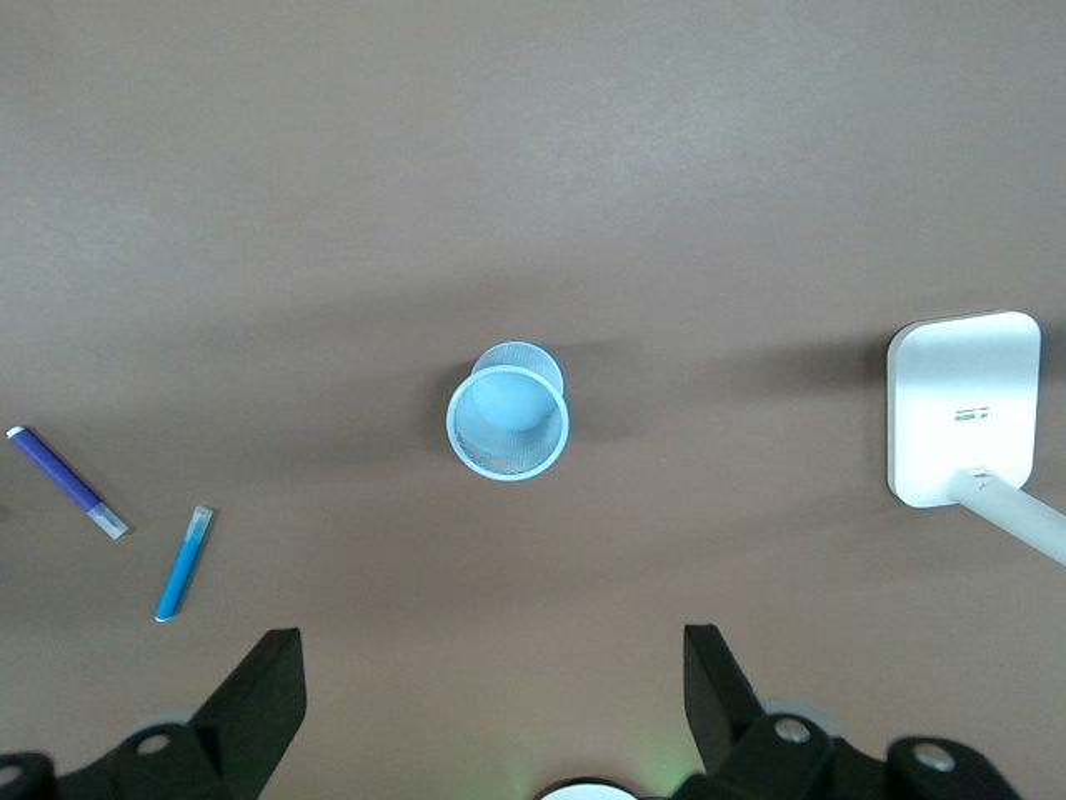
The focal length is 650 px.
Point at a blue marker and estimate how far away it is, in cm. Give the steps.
Location: (24, 437)
Edge pixels: (13, 428), (122, 533)
Span in pixels = sqrt((122 - 13)^2 + (533 - 428)^2) = 151 px
True span ≈ 13.2 cm
Distance from the camera = focal length * true span / span in pixels = 650 * 13.2 / 151 = 56.8 cm
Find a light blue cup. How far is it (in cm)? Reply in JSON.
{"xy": [508, 417], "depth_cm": 55.9}
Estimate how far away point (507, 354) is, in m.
0.518
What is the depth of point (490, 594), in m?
0.621
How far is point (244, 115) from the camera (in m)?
0.498
